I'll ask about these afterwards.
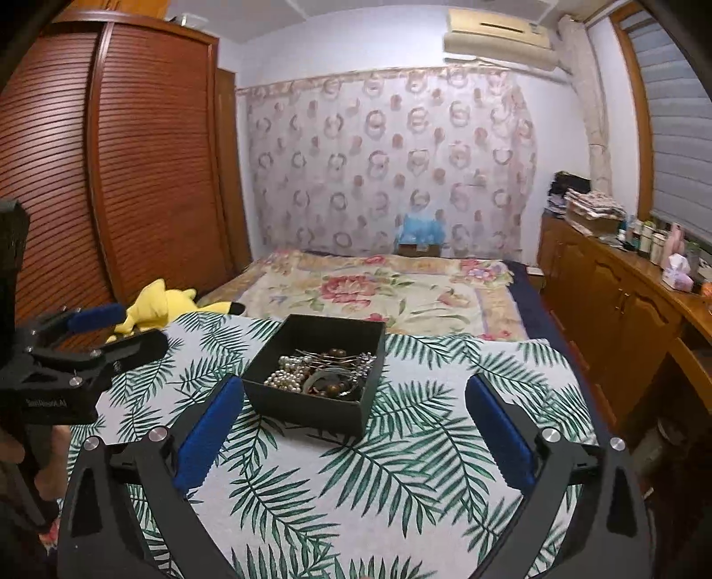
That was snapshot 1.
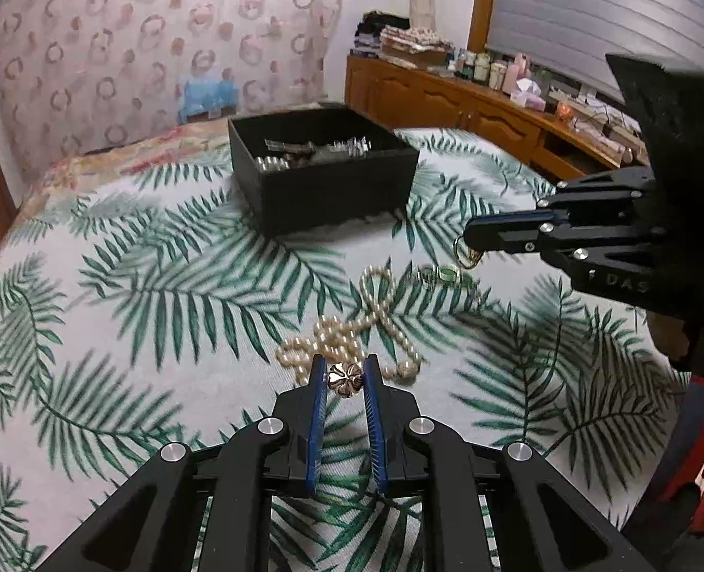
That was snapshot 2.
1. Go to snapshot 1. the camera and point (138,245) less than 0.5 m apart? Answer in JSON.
{"value": false}
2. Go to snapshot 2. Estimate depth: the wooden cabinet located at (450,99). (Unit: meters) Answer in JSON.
{"value_m": 1.32}
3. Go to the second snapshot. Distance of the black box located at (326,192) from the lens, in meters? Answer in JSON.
{"value_m": 0.22}
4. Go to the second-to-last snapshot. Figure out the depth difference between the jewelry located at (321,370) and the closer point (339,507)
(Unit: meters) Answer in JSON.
{"value_m": 0.12}
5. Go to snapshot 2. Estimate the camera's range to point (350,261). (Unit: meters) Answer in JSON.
{"value_m": 0.22}
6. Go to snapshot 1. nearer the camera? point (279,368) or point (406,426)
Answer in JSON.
{"value": "point (406,426)"}
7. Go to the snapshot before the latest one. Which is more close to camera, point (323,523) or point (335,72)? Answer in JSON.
{"value": "point (323,523)"}
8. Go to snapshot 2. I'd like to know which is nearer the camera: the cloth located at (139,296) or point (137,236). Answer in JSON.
{"value": "cloth located at (139,296)"}
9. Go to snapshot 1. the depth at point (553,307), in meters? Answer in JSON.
{"value_m": 1.57}
